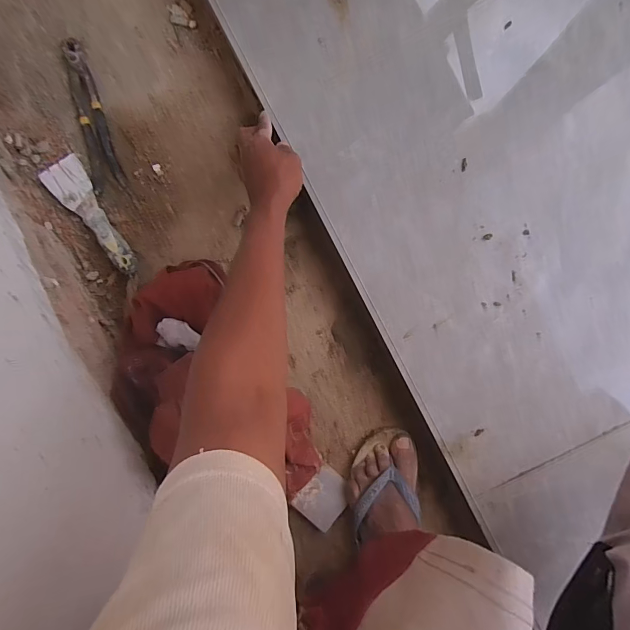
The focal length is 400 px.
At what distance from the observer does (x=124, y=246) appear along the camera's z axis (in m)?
0.58

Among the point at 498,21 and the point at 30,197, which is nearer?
the point at 498,21

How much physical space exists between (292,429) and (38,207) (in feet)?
1.62

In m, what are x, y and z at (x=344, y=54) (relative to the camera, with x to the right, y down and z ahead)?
(0.040, -0.349, 0.537)

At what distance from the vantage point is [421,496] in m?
0.62

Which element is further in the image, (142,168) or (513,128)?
(142,168)

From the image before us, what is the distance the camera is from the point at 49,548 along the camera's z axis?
366 millimetres

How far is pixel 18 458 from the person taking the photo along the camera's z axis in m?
0.36

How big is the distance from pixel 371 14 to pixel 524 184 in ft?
1.00

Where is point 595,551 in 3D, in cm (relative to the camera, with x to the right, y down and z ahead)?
(29.8, 25.1, 42.6)

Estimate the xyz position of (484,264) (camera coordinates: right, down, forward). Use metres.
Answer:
(0.230, -0.069, 0.543)

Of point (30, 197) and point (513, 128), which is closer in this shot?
point (513, 128)

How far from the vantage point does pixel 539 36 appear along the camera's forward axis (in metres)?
0.53

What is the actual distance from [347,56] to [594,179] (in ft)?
1.21

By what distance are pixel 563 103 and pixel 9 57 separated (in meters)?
0.78

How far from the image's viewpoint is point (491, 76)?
0.53 m

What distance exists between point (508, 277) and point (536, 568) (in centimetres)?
40.5

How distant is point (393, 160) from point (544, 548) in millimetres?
574

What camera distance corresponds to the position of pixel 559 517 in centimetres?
55.3

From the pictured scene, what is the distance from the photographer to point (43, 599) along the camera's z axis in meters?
0.36

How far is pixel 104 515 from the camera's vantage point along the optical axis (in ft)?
1.44
